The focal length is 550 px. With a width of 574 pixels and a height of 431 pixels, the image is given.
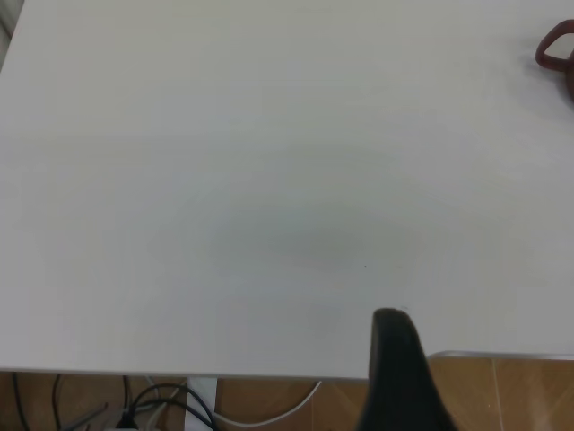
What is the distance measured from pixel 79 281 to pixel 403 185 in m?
0.317

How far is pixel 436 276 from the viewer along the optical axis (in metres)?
0.498

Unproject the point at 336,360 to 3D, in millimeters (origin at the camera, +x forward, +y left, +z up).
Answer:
(469, -37, -118)

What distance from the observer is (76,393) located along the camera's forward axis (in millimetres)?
1404

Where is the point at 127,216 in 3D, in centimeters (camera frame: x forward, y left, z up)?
(53.0, 15.9, 0.5)

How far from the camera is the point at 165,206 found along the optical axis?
534 mm

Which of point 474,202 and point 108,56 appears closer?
point 474,202

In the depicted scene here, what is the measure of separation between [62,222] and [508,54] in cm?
49.4

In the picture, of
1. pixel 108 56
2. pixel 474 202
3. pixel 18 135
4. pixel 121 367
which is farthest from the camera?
pixel 108 56

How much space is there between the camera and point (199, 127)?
0.571 meters

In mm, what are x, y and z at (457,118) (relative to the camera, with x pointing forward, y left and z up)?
(568, -169, 106)

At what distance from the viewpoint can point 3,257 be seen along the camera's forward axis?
0.516 meters

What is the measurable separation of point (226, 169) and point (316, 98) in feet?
0.409

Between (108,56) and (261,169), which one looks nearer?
(261,169)

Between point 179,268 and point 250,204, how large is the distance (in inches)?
3.60

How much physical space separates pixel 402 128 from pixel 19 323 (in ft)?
1.332

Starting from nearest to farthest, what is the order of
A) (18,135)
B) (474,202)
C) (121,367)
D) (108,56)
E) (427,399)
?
(427,399) < (121,367) < (474,202) < (18,135) < (108,56)

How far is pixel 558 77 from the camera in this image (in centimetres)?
58.7

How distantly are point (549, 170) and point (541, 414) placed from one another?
95.7cm

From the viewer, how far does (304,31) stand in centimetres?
62.1

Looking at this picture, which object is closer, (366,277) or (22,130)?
(366,277)

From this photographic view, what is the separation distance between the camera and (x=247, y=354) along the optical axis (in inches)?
18.64

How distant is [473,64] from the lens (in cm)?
59.7
